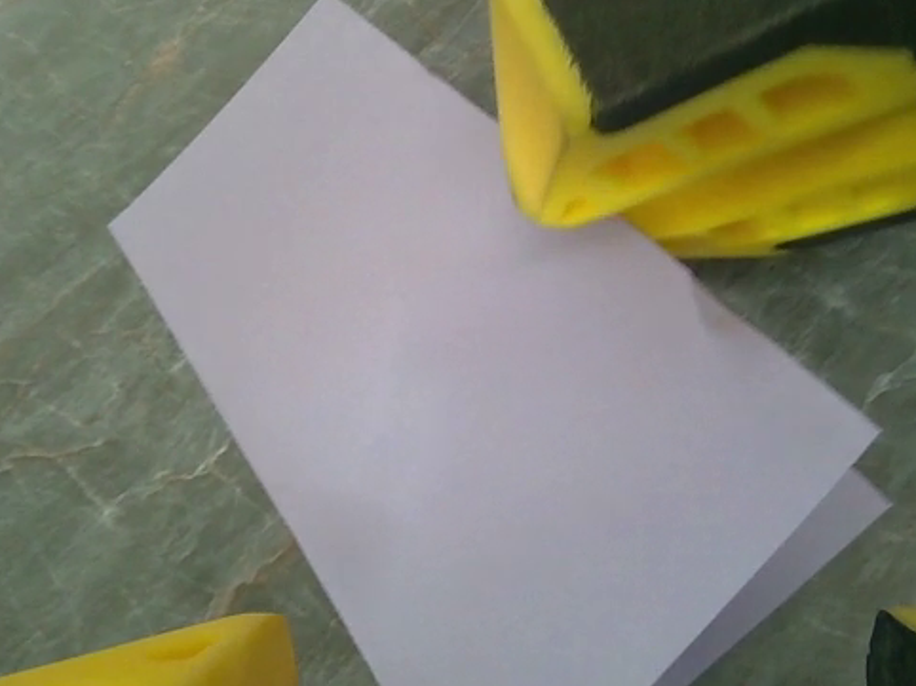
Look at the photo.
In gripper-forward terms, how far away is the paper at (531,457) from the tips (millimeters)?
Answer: approximately 52 millimeters
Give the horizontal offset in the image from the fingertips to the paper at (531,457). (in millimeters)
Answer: left by 8 millimeters
